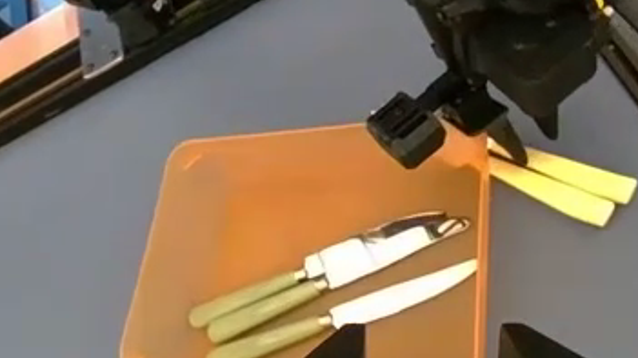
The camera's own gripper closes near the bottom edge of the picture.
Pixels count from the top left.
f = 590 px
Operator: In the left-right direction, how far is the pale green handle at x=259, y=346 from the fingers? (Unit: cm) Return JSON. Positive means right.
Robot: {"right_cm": -10}
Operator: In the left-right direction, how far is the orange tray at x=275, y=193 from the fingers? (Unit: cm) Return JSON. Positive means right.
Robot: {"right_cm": -10}
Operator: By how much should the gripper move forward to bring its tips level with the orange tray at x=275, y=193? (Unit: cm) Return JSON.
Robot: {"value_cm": 39}
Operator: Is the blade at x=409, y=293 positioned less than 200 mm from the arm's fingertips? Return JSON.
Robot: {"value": false}
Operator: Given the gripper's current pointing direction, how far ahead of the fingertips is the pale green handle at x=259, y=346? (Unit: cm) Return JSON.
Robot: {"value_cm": 30}
